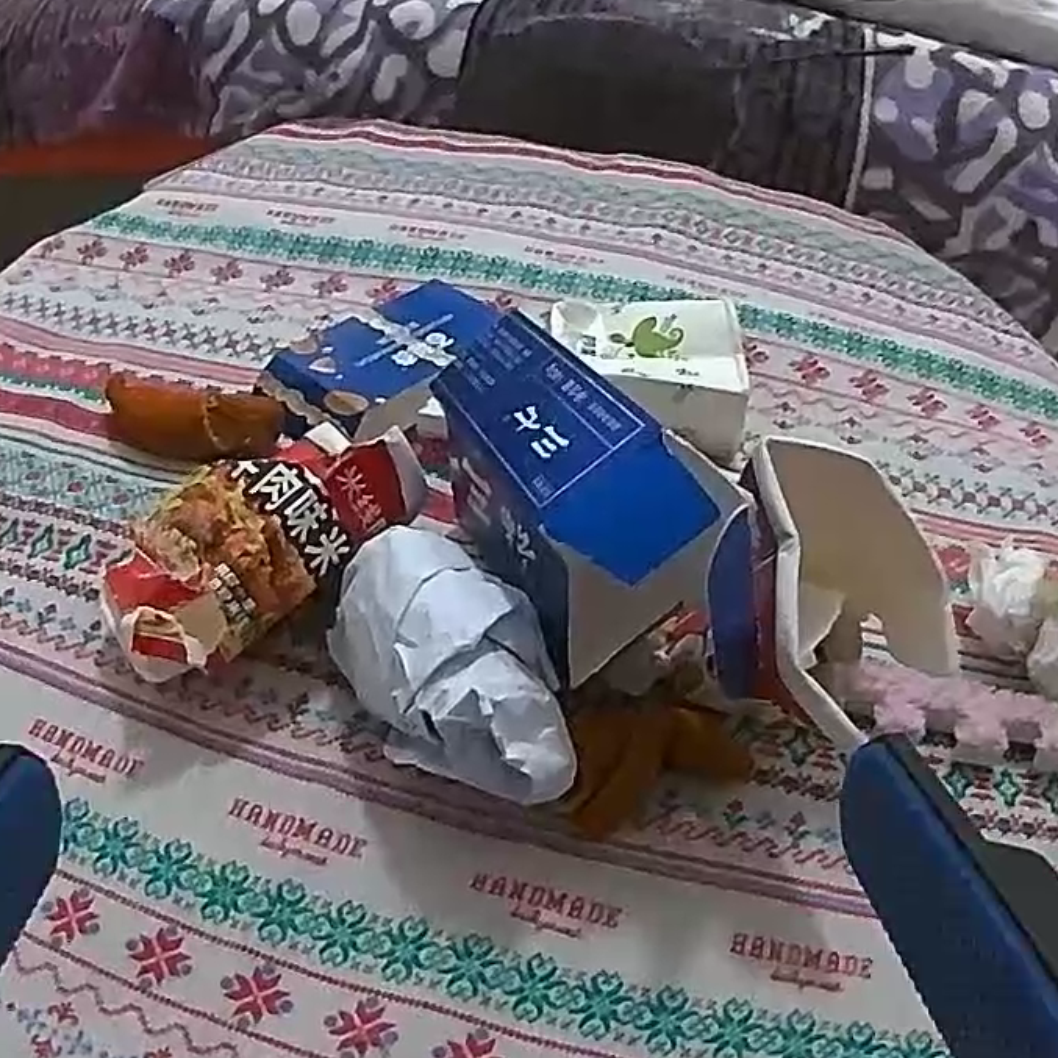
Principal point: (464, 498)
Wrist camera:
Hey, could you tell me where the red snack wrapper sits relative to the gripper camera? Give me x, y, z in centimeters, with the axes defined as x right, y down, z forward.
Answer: (-6.0, 1.6, 26.9)
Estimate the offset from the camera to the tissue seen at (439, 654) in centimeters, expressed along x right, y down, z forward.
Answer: (-0.3, 4.1, 23.2)
